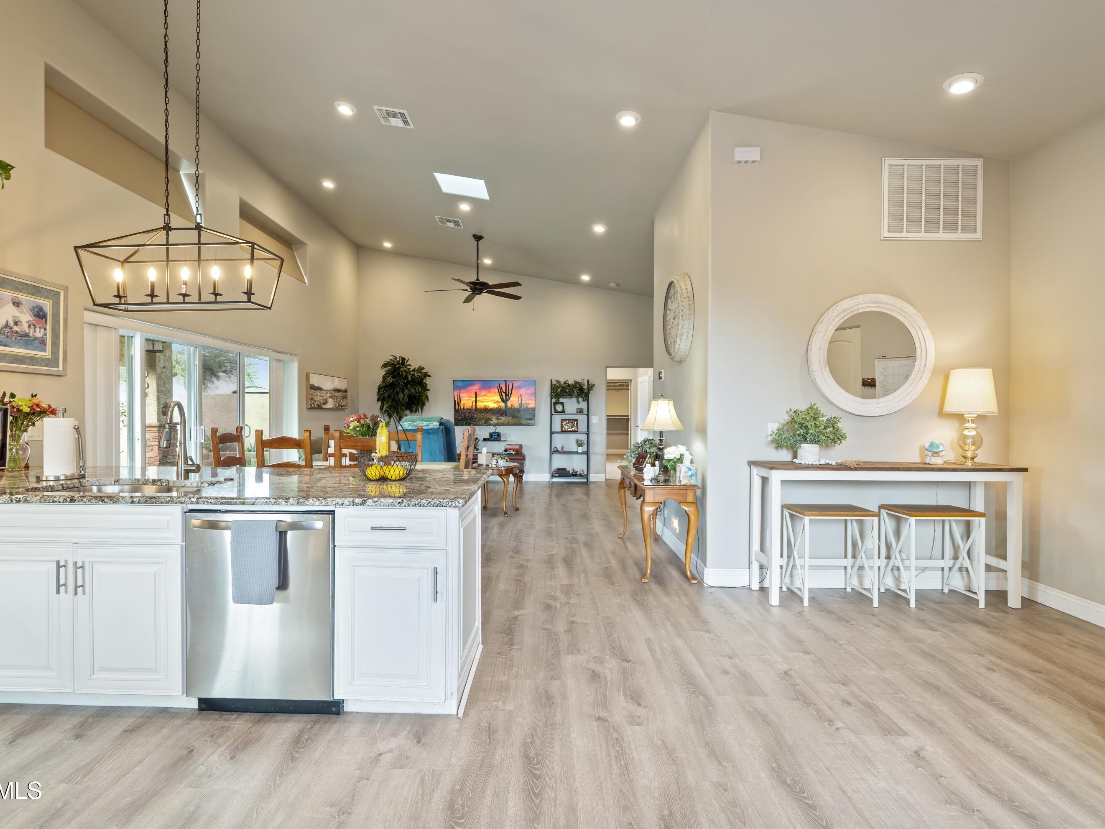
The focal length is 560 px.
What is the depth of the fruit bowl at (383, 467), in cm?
284.1
